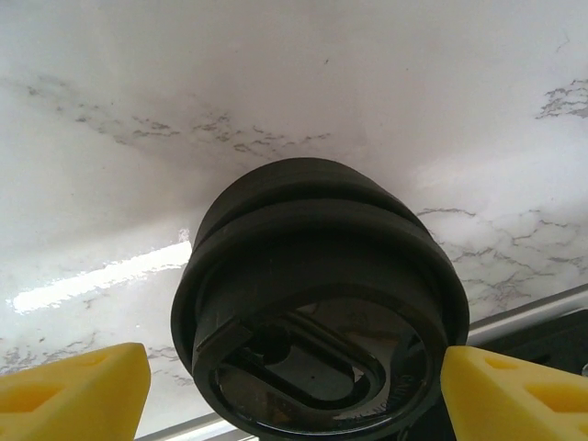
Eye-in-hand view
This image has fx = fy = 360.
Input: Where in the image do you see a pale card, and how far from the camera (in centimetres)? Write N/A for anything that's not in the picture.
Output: N/A
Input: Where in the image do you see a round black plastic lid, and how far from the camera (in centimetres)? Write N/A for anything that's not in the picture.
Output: (x=322, y=304), 8.2 centimetres
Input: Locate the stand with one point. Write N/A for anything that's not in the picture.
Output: N/A
